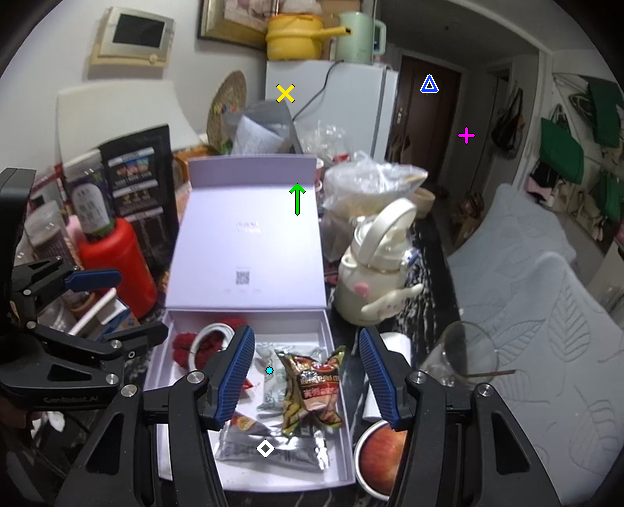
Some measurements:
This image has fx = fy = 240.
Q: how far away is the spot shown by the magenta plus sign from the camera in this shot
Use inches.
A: 91.4 in
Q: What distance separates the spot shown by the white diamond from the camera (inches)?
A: 7.2 in
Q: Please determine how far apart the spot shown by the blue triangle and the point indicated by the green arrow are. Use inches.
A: 143.2 in
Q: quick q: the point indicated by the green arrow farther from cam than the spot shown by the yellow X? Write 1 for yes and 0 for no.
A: 0
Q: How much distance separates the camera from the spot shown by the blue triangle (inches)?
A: 93.1 in
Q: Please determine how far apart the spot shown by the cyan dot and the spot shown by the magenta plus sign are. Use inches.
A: 138.7 in
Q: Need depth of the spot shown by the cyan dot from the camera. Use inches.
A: 10.1 in
